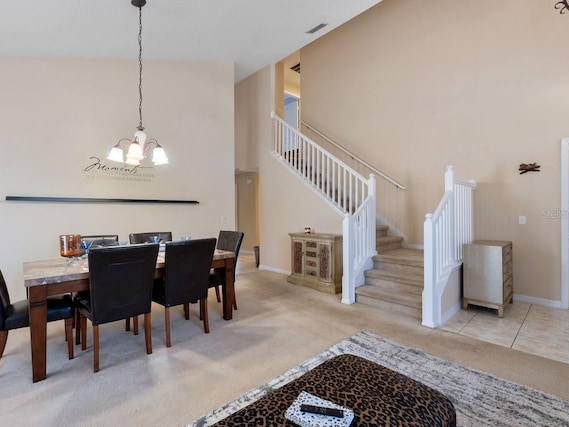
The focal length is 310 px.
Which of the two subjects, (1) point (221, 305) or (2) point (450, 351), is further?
(1) point (221, 305)

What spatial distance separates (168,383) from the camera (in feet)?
7.34

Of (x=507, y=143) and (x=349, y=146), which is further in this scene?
(x=349, y=146)

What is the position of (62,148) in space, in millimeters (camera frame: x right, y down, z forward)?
(-2863, -837, 3819)

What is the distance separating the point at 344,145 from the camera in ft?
20.4

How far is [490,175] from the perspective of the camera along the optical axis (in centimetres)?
450

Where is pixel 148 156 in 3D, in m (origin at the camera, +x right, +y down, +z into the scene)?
(-2.06, -0.86, 4.53)

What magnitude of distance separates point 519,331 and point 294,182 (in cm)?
377

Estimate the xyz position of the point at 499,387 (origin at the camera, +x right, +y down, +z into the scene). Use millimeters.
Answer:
(1520, 1234, 2237)

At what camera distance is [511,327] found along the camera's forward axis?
133 inches

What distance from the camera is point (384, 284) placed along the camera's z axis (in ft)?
13.8

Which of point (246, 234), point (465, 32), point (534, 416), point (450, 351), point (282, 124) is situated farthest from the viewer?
point (246, 234)

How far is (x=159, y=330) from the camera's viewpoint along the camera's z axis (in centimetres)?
322

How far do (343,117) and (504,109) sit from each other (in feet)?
8.80

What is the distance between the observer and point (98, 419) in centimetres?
184

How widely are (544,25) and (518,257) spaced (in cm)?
304

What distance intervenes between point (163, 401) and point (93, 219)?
9.65ft

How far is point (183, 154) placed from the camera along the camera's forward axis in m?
4.83

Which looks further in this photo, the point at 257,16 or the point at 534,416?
the point at 257,16

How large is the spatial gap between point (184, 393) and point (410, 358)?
1.84 metres

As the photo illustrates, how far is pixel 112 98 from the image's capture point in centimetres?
417

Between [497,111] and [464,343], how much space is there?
332cm

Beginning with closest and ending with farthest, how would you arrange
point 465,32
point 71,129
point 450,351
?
1. point 450,351
2. point 71,129
3. point 465,32
